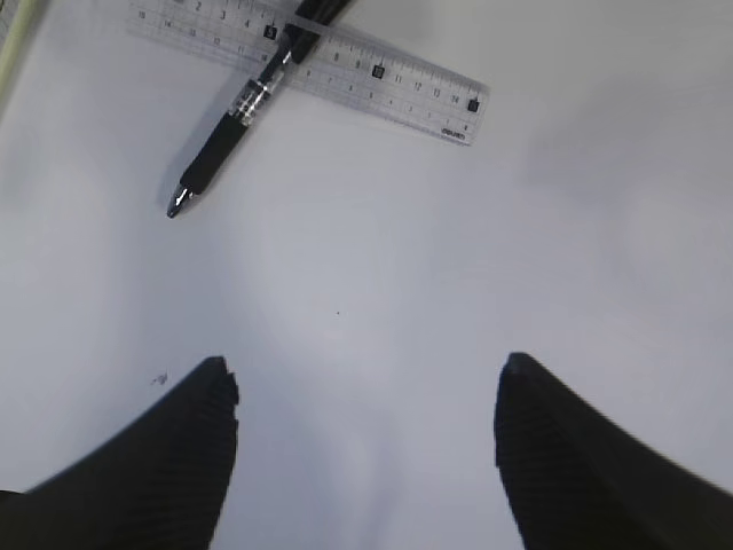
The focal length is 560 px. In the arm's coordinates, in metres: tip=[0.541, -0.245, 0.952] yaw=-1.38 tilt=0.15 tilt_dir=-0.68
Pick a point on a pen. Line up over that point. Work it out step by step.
Pen: pixel (236, 110)
Where the gripper would land: (317, 200)
Offset right in the picture ≈ -0.036 m
Offset up in the picture ≈ 0.043 m
Picture right, in the arm's axes = (cos(yaw), sin(yaw)) = (cos(-1.38), sin(-1.38)) = (0.190, -0.982)
Picture up, in the arm's axes = (-sin(yaw), cos(yaw)) = (0.982, 0.190)
Move = offset right × picture right + offset up × picture up = -0.036 × (0.190, -0.982) + 0.043 × (0.982, 0.190) = (0.035, 0.044) m
Goal = tip + move = (0.541, -0.245) + (0.035, 0.044) = (0.576, -0.201) m
Length of the move = √(0.035² + 0.044²) = 0.056 m
Lined up to begin with (within 0.02 m)? 0.056 ≥ 0.02, so no
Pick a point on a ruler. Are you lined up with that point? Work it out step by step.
Ruler: pixel (309, 62)
Where the gripper would land: (317, 200)
Offset right in the picture ≈ -0.002 m
Offset up in the picture ≈ 0.063 m
Picture right, in the arm's axes = (cos(yaw), sin(yaw)) = (cos(-1.38), sin(-1.38)) = (0.190, -0.982)
Picture up, in the arm's axes = (-sin(yaw), cos(yaw)) = (0.982, 0.190)
Move = offset right × picture right + offset up × picture up = -0.002 × (0.190, -0.982) + 0.063 × (0.982, 0.190) = (0.061, 0.014) m
Goal = tip + move = (0.541, -0.245) + (0.061, 0.014) = (0.602, -0.231) m
Length of the move = √(0.061² + 0.014²) = 0.063 m
Lined up (within 0.02 m)? 0.063 ≥ 0.02, so no
